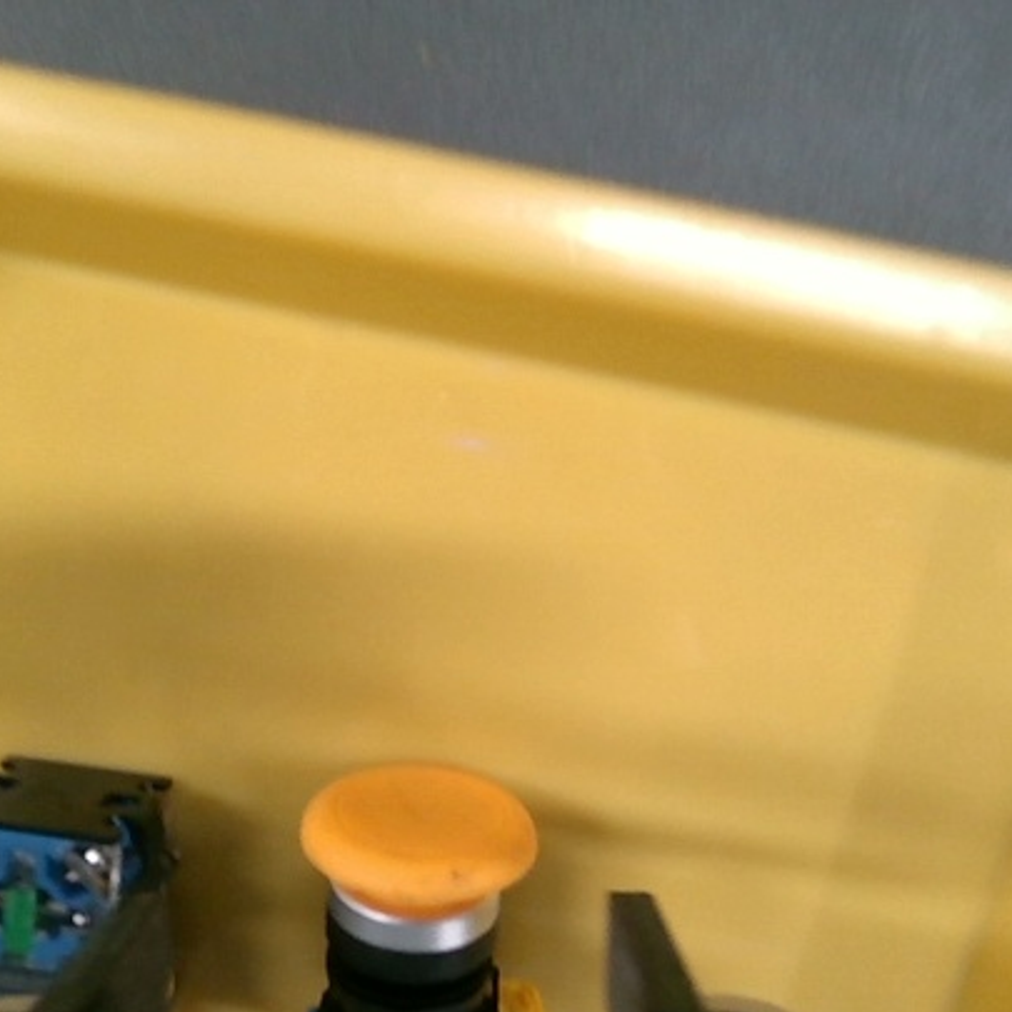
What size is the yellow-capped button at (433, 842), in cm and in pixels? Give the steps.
Real size: about 3.8 cm
Edges: (301, 842), (535, 842)
Size in pixels = 535 - 301 = 234 px
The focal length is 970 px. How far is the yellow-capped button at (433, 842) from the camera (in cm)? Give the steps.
Distance from the camera = focal length * real size / size in pixels = 970 * 3.8 / 234 = 15.8 cm
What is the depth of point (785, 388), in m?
0.154
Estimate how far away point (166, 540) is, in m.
0.174
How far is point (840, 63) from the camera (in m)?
0.155
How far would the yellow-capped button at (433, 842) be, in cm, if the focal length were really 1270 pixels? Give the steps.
Distance from the camera = focal length * real size / size in pixels = 1270 * 3.8 / 234 = 20.6 cm
